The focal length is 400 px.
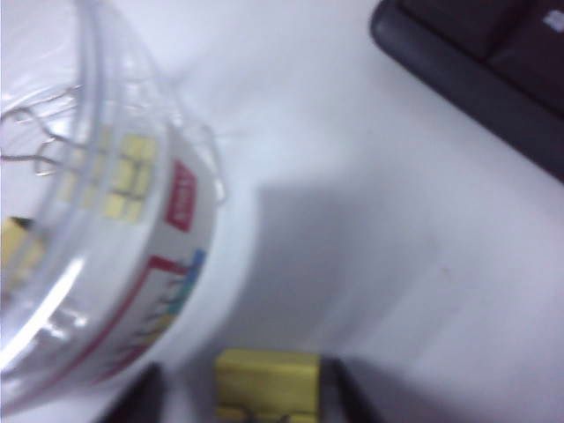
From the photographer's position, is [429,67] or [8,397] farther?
[429,67]

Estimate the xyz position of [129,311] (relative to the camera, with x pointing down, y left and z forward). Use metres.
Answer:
(0.019, 0.030, 0.077)

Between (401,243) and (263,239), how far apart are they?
3.9cm

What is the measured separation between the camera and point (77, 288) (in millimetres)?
62

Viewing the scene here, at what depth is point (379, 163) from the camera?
11.7 cm

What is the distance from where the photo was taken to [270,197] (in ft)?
0.39

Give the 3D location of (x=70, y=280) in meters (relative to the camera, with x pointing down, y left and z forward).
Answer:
(0.011, 0.033, 0.061)

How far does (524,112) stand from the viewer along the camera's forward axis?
0.328ft

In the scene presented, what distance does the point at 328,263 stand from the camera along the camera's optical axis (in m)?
0.11

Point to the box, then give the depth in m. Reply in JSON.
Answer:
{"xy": [97, 220], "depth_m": 0.062}

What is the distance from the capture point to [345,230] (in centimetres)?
11.3

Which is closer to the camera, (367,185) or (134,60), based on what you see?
(367,185)

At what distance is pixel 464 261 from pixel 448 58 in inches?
2.11

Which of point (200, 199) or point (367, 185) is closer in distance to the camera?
point (200, 199)

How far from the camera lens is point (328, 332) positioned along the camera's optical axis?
107 millimetres

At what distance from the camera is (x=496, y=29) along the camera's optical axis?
10.0 cm

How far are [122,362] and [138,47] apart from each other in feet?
0.34

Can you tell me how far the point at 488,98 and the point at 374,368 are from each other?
0.248 ft
